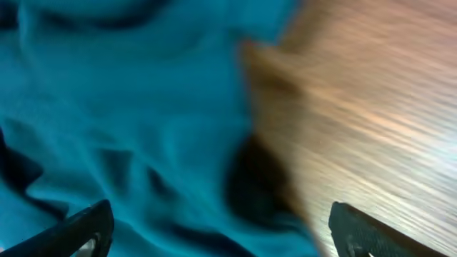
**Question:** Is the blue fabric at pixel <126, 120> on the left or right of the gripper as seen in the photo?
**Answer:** left

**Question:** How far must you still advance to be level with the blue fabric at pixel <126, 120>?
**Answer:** 2.4 inches

